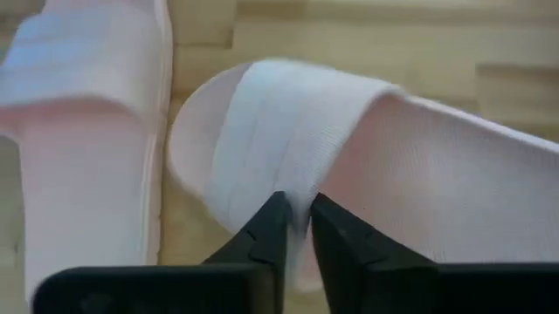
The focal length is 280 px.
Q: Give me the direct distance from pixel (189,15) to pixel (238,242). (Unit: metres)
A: 0.213 metres
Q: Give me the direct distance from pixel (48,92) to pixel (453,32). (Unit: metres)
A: 0.273 metres
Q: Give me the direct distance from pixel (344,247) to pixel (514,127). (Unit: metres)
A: 0.211 metres
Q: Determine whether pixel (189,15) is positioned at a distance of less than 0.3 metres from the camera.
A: yes
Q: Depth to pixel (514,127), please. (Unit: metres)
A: 0.204 metres
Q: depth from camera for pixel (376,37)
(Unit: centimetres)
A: 21.6 centimetres
